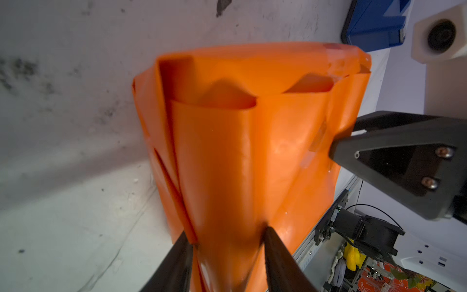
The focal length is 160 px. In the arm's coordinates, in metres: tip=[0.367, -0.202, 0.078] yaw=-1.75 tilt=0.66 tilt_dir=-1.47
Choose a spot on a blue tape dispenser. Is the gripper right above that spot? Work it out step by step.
Blue tape dispenser: at (374, 25)
Spot straight below the gripper: (228, 239)
Error right in the picture ≈ 0.268 m
Error up in the picture ≈ 0.156 m
Picture right, in the arm's axes = (cos(yaw), sin(yaw)) = (cos(-1.75), sin(-1.75)) = (-0.178, -0.984)
Picture up, in the arm's axes = (-sin(yaw), cos(yaw)) = (0.984, -0.178)
Move = error right · picture right + error up · picture up = 0.268 · (-0.178, -0.984) + 0.156 · (0.984, -0.178) = (0.106, -0.291) m
Goal = tip + move = (0.367, -0.202) + (0.106, -0.291) = (0.473, -0.493) m
Distance to move = √(0.106² + (-0.291)²) = 0.310 m
Lined up (within 0.02 m)? 0.310 ≥ 0.02, so no
